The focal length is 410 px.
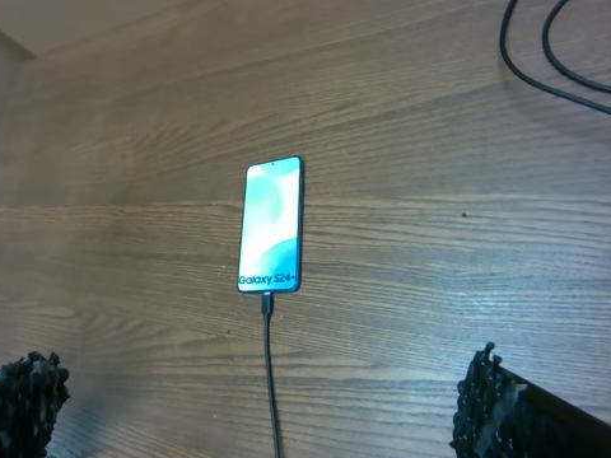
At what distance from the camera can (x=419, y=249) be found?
1.320ft

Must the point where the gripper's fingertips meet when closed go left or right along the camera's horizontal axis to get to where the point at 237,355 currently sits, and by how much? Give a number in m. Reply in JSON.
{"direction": "left", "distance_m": 0.065}

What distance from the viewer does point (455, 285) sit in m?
0.380

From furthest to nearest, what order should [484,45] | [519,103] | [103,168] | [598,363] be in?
[103,168] → [484,45] → [519,103] → [598,363]

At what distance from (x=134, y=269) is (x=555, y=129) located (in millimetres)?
506

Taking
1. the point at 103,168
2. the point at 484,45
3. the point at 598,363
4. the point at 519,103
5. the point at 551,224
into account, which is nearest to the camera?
the point at 598,363

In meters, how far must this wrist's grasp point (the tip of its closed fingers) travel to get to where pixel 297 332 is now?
0.338

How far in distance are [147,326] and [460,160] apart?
40.9cm

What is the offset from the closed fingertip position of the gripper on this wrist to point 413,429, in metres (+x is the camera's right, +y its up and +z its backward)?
(0.099, -0.134, -0.262)

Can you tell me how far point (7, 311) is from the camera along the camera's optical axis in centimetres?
64.9

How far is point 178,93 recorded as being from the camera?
2.062 feet

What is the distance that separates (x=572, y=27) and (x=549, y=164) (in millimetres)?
143

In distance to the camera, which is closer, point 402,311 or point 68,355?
point 402,311

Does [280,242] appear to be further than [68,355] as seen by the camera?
No

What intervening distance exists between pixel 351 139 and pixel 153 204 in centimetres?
29.5

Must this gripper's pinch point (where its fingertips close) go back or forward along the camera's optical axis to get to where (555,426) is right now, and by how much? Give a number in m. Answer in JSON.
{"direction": "back", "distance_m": 0.024}

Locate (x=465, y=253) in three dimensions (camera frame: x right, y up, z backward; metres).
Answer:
(0.142, -0.022, -0.385)

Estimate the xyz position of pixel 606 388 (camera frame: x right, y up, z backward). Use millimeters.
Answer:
(215, -115, -318)

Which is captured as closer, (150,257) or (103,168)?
(150,257)

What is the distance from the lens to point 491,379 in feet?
0.289

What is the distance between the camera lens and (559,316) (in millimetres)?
343

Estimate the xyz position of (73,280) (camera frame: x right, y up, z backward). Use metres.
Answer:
(-0.355, -0.079, -0.597)

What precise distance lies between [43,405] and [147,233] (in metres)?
0.506

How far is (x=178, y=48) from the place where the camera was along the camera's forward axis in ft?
2.189

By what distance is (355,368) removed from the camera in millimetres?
391

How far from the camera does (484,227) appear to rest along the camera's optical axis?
0.386m

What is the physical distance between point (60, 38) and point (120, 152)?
1.347 ft
